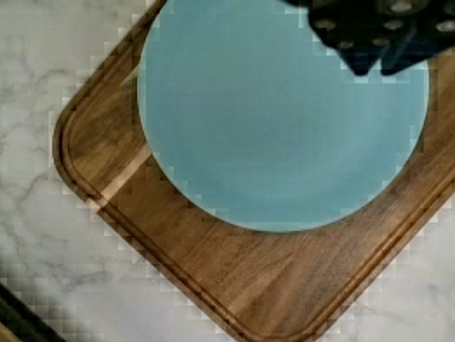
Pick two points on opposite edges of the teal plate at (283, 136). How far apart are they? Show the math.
True size: about 24.2 cm
Edges: (142, 61), (394, 174)
Apparent size = sqrt((394 - 142)^2 + (174 - 61)^2) = 276 px
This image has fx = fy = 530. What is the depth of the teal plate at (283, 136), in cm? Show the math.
Distance from the camera = focal length * true size / apparent size = 530 * 24.2 / 276 = 46.5 cm
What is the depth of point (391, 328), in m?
0.483
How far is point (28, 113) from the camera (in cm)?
51.4
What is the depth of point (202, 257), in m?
0.485
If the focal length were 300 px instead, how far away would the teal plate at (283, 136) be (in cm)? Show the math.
Distance from the camera = focal length * true size / apparent size = 300 * 24.2 / 276 = 26.3 cm
